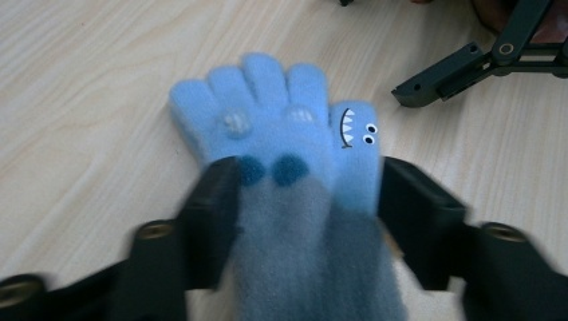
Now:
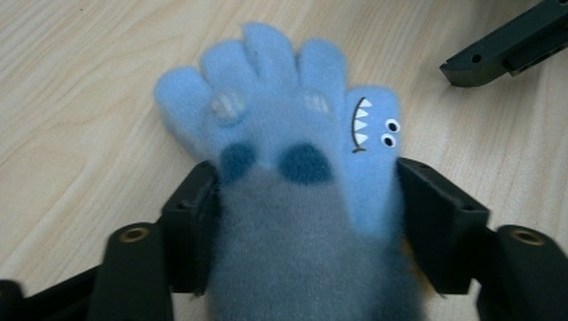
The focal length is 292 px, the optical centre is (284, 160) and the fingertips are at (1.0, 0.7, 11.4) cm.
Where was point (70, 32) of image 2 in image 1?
[72, 44]
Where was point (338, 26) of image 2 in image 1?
[310, 51]
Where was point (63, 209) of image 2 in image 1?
[72, 200]
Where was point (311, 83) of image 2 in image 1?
[298, 100]
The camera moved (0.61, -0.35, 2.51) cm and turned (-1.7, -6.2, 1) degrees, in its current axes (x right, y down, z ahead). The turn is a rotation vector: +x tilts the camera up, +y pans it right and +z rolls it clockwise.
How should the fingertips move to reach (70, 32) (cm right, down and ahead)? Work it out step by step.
In image 1: (72, 44)
Lens distortion: small
With the camera's turn undone = (72, 44) rotated by (1.7, 6.2, -1) degrees = (113, 45)
Disparity in x = 113 − 70 = 43 px
Pixels from centre = 113 − 284 = -171 px
Depth = (focal length × move right − pixels from centre × move ahead) ÷ disparity = (292 × 0.61 − (-171) × 2.51) ÷ 43 = (178.12 − (-429.21)) ÷ 43 = 607.33 ÷ 43 = 14.1 cm
Right of the camera ≈ -10.5 cm
Down from the camera ≈ -6.3 cm
Offset = (right, down, depth) − fingertips = (-10.5, -6.3, 14.1) − (1.0, 0.7, 11.4) = (-11.5, -7.0, 2.7) cm
Between the fingers? no
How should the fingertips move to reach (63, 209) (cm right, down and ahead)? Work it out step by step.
In image 1: (72, 200)
Lens distortion: small
With the camera's turn undone = (72, 200) rotated by (1.7, 6.2, -1) degrees = (118, 192)
Disparity in x = 118 − 63 = 55 px
Pixels from centre = 118 − 284 = -166 px
Depth = (focal length × move right − pixels from centre × move ahead) ÷ disparity = (292 × 0.61 − (-166) × 2.51) ÷ 55 = (178.12 − (-416.66)) ÷ 55 = 594.78 ÷ 55 = 10.8 cm
Right of the camera = (x − centre x) × depth ÷ focal length = (63 − 284) × 10.8 ÷ 292 = -8.2 cm
Down from the camera = (y − centre y) × depth ÷ focal length = (209 − 160) × 10.8 ÷ 292 = 1.8 cm
Offset = (right, down, depth) − fingertips = (-8.2, 1.8, 10.8) − (1.0, 0.7, 11.4) = (-9.2, 1.1, -0.6) cm
Between the fingers? no
